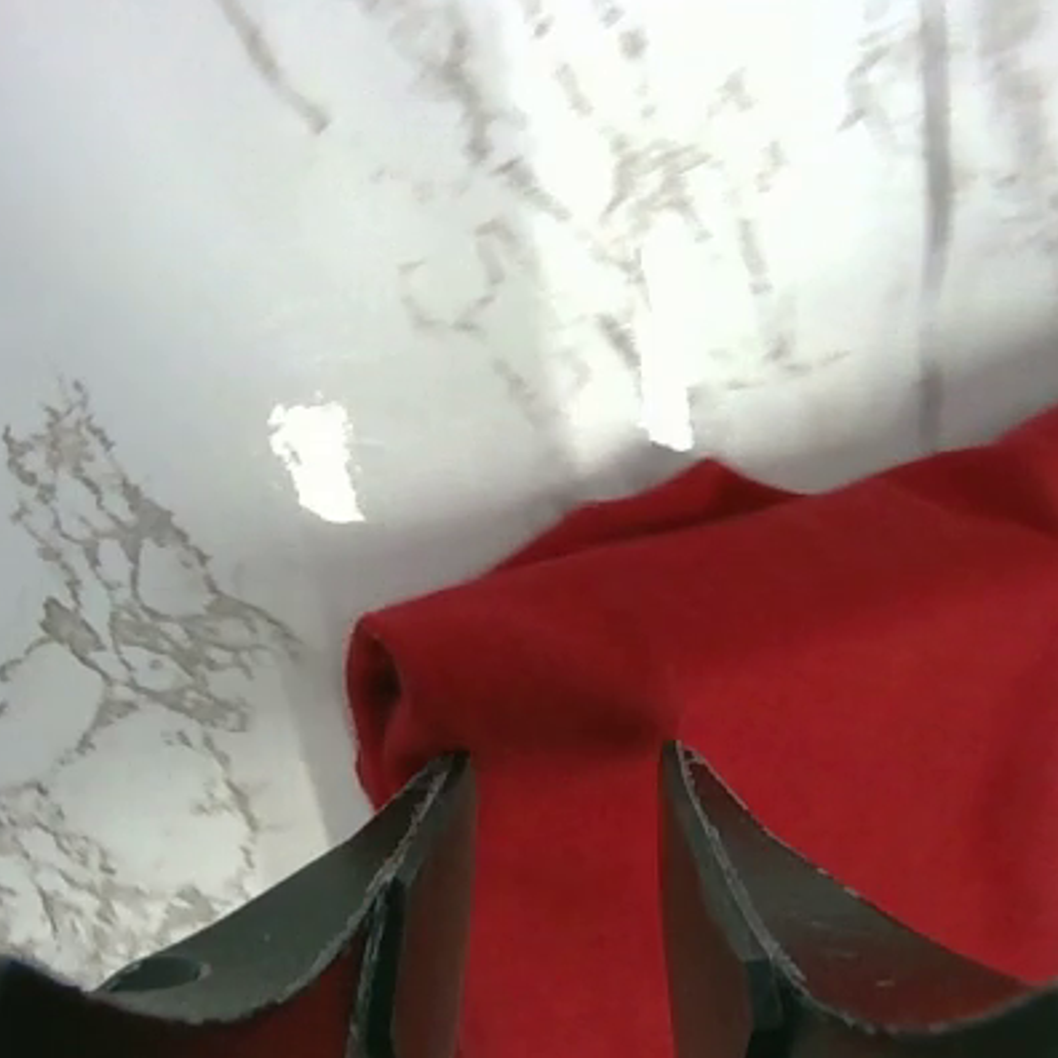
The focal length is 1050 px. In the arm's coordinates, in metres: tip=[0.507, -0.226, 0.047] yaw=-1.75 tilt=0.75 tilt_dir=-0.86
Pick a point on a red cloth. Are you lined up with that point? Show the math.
Red cloth: at (1016, 679)
Where the gripper would land if it went straight down: (527, 745)
Error right in the picture ~ 0.102 m
Error up in the picture ~ -0.007 m, ignoring height (the point only appears above the landing spot because of the viewpoint)
Picture right, in the arm's axes = (cos(yaw), sin(yaw)) = (cos(-1.75), sin(-1.75)) = (-0.178, -0.984)
Picture up, in the arm's axes = (-sin(yaw), cos(yaw)) = (0.984, -0.178)
Move = error right * picture right + error up * picture up = 0.102 * (-0.178, -0.984) + (-0.007) * (0.984, -0.178) = (-0.025, -0.099) m
Goal = tip + move = (0.507, -0.226) + (-0.025, -0.099) = (0.482, -0.325) m
Distance to move = sqrt((-0.025)**2 + (-0.099)**2) = 0.102 m
Lined up (within 0.02 m)? 0.102 >= 0.02, so no
